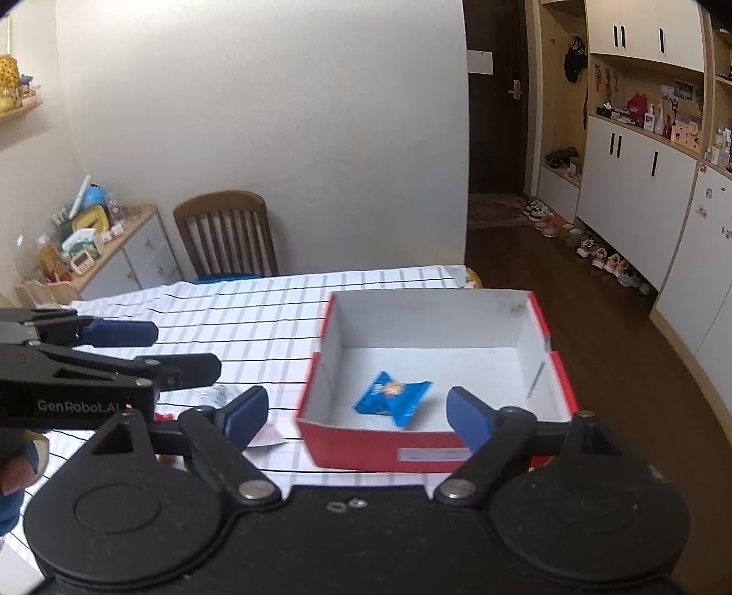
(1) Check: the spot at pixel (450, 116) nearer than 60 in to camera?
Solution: Yes.
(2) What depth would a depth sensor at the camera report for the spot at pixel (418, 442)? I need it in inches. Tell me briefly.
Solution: The range from the camera to the spot at pixel (418, 442) is 11.8 in.
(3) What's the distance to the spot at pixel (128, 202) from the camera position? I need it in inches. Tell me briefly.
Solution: From the viewpoint of this photo, the spot at pixel (128, 202) is 46.7 in away.
